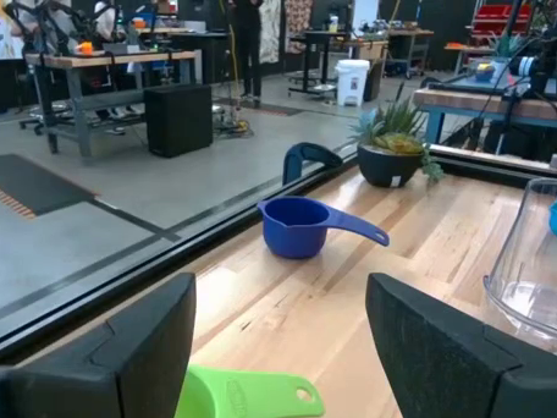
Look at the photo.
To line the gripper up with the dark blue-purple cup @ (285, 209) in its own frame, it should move 29 millimeters to the right and 89 millimeters down.
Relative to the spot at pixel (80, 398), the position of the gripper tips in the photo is higher.
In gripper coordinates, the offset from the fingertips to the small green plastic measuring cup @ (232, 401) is 20 millimeters to the left, 108 millimeters down and 71 millimeters forward.
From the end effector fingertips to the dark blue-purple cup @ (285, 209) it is 362 millimeters.
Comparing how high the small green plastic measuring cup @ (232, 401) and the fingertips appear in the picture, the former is lower.
